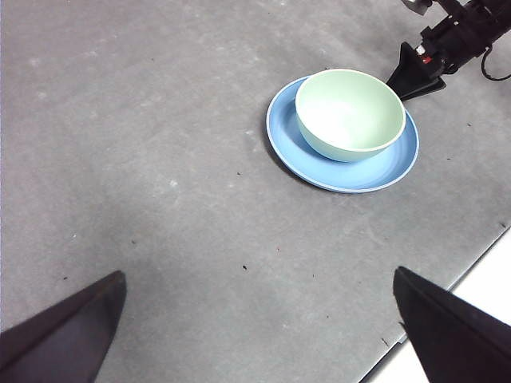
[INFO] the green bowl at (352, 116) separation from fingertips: 43 cm
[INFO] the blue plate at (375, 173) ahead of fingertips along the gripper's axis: 34 cm
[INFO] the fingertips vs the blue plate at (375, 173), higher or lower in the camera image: lower
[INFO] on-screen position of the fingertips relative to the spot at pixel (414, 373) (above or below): above
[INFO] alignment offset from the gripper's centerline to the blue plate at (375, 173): right 14 cm; down 7 cm
